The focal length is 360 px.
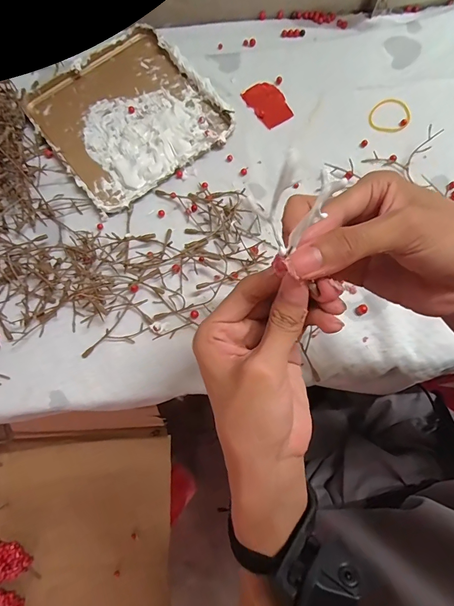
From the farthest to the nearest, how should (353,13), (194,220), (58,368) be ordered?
(353,13) > (194,220) > (58,368)

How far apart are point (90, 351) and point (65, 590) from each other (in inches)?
17.29

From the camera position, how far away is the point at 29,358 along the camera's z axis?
354 millimetres

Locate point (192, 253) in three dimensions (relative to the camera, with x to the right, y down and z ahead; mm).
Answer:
(-37, -52, 377)

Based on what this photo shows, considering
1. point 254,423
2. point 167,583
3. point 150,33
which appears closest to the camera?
point 254,423

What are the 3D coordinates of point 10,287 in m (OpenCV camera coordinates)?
(-0.223, -0.016, 0.366)

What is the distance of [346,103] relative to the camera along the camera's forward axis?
0.431 m

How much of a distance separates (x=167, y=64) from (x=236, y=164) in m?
0.162

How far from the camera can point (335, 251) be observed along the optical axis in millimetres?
178

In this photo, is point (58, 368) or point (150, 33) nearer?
point (58, 368)

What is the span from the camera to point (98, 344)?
0.358 metres

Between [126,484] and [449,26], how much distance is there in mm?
807

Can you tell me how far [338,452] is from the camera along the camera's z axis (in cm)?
48.1

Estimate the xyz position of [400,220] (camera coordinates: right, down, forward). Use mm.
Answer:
(85, -40, 174)

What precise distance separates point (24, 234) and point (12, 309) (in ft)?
0.270

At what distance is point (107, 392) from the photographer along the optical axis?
1.132ft

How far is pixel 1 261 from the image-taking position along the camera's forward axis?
369 millimetres

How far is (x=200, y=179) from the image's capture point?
16.02 inches

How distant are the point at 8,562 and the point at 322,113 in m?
0.769

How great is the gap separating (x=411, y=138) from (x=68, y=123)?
1.325 ft

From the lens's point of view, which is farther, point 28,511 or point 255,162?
point 28,511

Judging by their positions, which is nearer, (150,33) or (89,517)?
(150,33)

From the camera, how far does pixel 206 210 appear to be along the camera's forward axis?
394 mm
